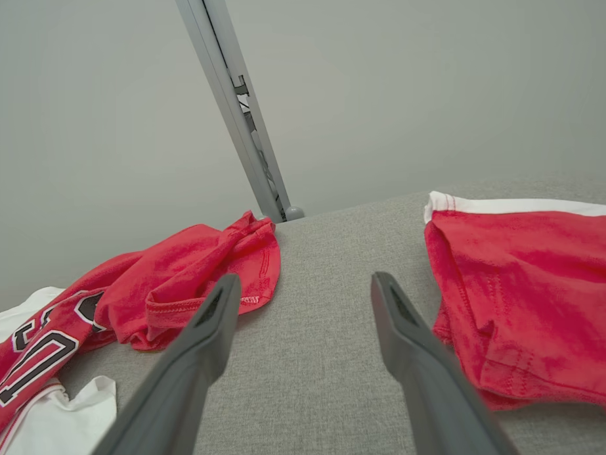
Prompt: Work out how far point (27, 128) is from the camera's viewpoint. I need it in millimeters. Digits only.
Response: 579

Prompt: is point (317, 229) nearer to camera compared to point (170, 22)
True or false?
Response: True

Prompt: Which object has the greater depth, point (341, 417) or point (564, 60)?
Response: point (564, 60)

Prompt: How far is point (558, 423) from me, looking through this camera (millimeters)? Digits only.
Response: 144

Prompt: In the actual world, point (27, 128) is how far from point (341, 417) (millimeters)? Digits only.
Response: 726

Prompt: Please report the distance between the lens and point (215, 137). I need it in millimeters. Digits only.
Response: 600

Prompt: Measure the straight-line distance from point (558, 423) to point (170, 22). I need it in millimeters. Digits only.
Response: 635

